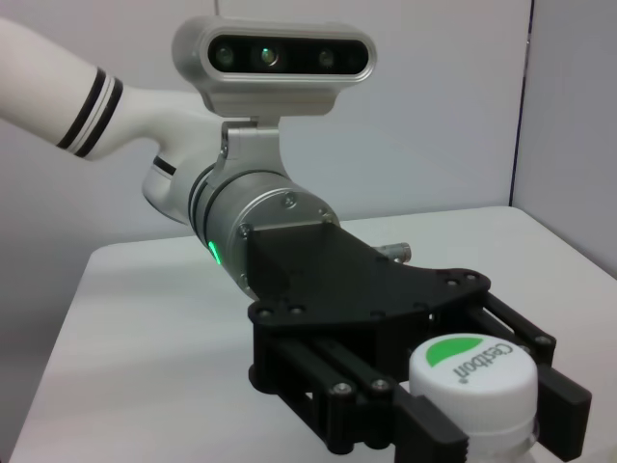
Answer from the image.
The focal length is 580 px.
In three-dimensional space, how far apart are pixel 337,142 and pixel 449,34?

About 0.196 m

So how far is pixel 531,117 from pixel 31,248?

About 0.685 m

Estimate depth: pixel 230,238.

About 0.274 m

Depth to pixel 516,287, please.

About 0.630 m

